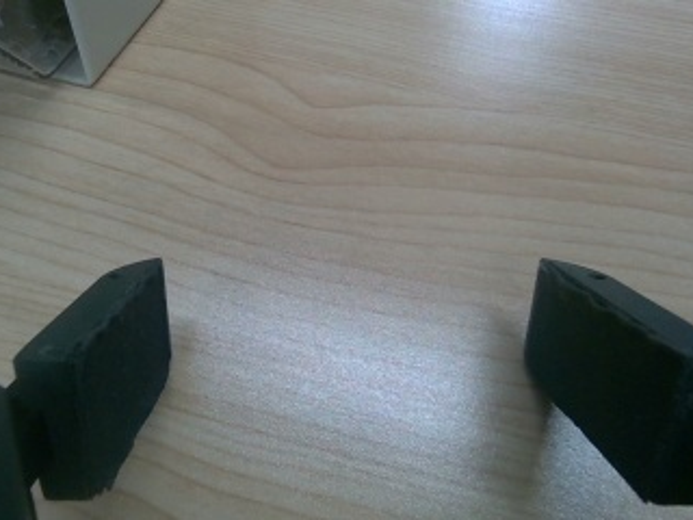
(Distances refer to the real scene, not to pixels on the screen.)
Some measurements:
- Measure how far the spot at pixel 349,371 and the spot at pixel 161,475 are from each other.
- 4.4 centimeters.
- The spot at pixel 59,57: more than 30 centimeters from the lens or not? True or false?
- False.
- Check if the spot at pixel 527,228 is closer to camera than the spot at pixel 349,371. True or false?
- False.
- From this vantage point, how far off is the spot at pixel 161,475?
- 9.2 centimeters.
